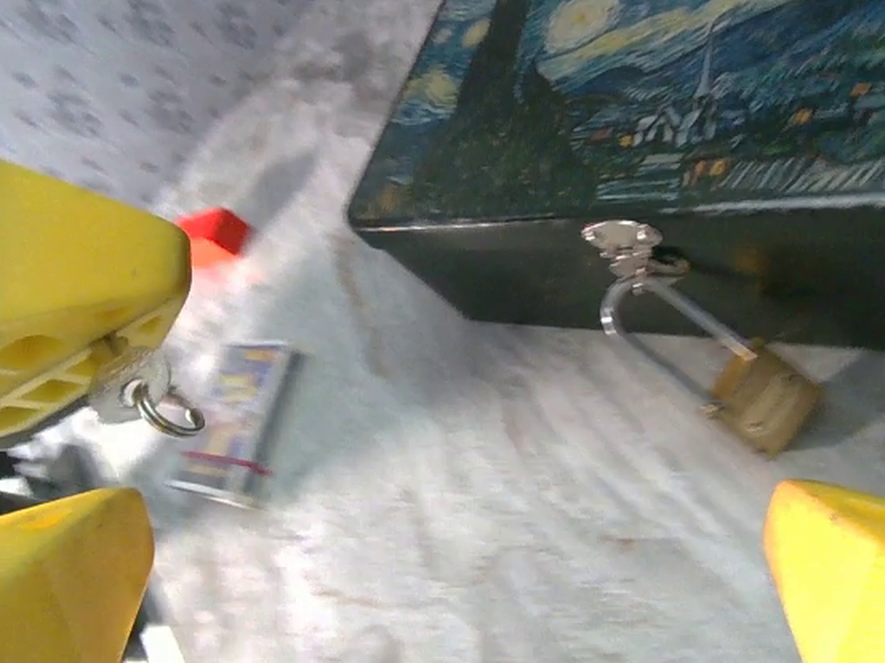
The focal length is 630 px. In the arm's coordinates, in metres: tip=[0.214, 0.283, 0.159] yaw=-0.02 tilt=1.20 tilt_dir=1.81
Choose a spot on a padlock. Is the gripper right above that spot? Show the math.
Padlock: pixel (764, 399)
Going straight down, the gripper lands at: (721, 645)
Gap right in the picture ≈ 0.036 m
Gap up in the picture ≈ 0.061 m
Picture right, in the arm's axes = (cos(yaw), sin(yaw)) = (cos(-0.02), sin(-0.02)) = (1.000, -0.020)
Picture up, in the arm's axes = (-sin(yaw), cos(yaw)) = (0.020, 1.000)
Move = gap right · picture right + gap up · picture up = 0.036 · (1.000, -0.020) + 0.061 · (0.020, 1.000) = (0.037, 0.060) m
New position = tip + move = (0.214, 0.283) + (0.037, 0.060) = (0.251, 0.343) m
Distance to move = √(0.037² + 0.060²) = 0.070 m
Lined up (within 0.02 m)? 0.070 ≥ 0.02, so no
